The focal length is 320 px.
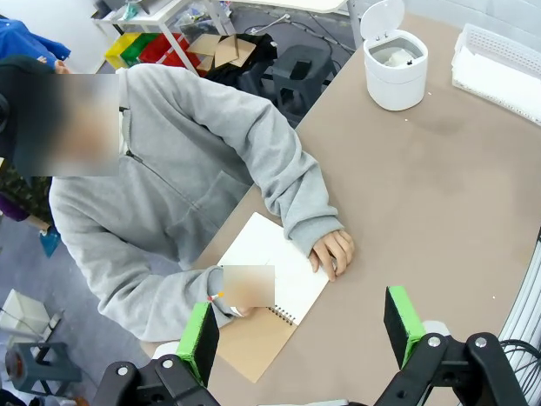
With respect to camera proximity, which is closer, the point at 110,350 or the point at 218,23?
the point at 110,350

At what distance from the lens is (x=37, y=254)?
6.957 ft

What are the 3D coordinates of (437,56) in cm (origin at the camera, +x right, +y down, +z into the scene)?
(44.6, -39.4, 69.9)

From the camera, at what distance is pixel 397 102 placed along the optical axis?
63.7 centimetres

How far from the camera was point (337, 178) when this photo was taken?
2.098ft

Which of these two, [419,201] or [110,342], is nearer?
[419,201]

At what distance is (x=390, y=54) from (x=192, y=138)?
0.462 meters

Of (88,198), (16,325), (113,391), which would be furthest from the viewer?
(16,325)

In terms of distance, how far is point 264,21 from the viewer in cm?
241.8

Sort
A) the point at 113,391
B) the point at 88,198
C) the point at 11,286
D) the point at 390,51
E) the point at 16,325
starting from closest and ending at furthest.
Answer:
the point at 113,391 → the point at 88,198 → the point at 390,51 → the point at 16,325 → the point at 11,286

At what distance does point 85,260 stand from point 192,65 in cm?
177.3

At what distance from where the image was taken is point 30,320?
1.574 metres

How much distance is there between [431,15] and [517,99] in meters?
1.429

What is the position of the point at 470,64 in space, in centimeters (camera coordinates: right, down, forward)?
(52.5, -36.5, 65.1)

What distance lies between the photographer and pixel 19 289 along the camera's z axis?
2046 millimetres

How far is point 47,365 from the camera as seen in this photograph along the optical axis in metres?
1.457

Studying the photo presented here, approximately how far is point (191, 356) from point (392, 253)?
0.514m

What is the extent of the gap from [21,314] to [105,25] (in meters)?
2.598

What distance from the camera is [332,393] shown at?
47.0 centimetres

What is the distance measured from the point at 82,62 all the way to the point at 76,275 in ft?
7.105

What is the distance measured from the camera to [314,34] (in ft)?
7.101

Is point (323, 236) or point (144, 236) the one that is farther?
point (144, 236)

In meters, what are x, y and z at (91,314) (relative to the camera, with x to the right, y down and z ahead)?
(-1.156, 0.715, 1.716)
